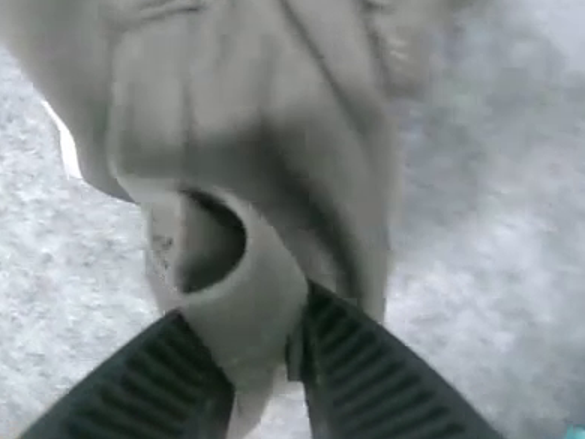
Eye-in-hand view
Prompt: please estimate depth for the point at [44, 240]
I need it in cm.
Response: 22 centimeters

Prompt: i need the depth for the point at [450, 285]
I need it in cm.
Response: 22 centimeters

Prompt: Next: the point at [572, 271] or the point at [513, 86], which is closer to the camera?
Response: the point at [513, 86]

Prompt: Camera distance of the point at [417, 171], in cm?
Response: 20 centimeters

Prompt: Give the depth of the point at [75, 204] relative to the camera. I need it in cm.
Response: 21 centimeters

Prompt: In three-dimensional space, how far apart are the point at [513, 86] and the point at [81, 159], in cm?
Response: 13 centimeters

